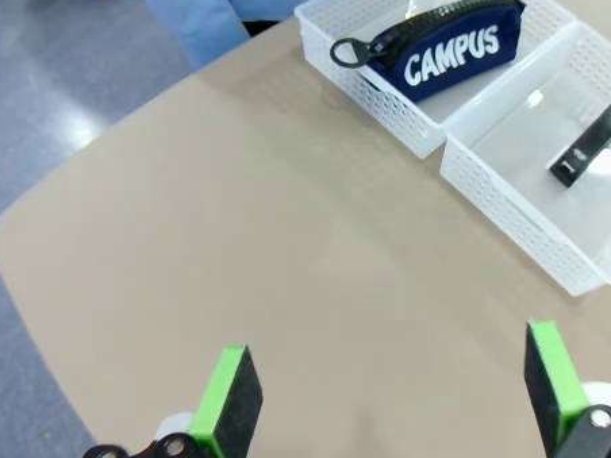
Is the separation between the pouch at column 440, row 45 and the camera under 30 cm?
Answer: No
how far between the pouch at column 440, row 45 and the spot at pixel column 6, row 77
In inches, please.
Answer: Estimated: 77.4 in.
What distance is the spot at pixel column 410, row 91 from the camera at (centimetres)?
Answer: Its depth is about 51.8 cm.
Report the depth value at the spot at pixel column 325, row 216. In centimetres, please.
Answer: 47.6 cm or so.
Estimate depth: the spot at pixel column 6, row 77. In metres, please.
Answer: Estimated at 1.765 m.
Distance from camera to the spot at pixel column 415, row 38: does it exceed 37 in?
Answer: No
